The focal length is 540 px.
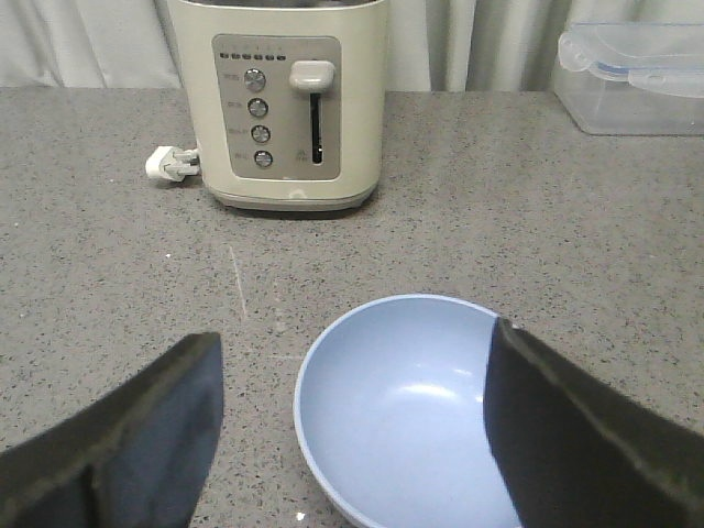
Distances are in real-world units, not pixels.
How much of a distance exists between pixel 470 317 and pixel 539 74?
0.46m

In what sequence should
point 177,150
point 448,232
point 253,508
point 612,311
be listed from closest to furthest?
point 253,508 < point 612,311 < point 448,232 < point 177,150

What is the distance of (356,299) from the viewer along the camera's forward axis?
0.38 meters

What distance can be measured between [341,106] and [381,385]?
0.19 metres

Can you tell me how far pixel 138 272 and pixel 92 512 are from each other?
1.178ft

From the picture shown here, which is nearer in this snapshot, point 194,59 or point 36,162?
point 194,59

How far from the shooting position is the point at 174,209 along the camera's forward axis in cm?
46.1

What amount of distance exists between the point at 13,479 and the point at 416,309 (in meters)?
0.26

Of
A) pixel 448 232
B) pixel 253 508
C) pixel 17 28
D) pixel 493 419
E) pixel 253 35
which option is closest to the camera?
pixel 493 419

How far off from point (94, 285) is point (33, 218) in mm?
109

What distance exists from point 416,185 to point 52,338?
31.2 centimetres

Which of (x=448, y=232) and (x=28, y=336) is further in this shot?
(x=448, y=232)

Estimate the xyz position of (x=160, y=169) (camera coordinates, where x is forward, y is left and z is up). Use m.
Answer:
(0.466, 0.166, 0.060)

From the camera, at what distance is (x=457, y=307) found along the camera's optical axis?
0.31m

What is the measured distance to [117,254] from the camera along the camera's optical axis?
41.6 centimetres

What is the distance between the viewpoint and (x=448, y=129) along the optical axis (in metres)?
0.58

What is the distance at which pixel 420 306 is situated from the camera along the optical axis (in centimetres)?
31.1

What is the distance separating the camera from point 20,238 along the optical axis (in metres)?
0.43

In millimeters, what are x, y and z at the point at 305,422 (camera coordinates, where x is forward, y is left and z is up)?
(254, 22, -86)

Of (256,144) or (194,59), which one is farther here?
(256,144)

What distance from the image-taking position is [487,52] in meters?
0.64

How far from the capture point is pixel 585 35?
0.58m

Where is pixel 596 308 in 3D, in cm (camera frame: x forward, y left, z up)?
(38.1, -17.1, -4.8)
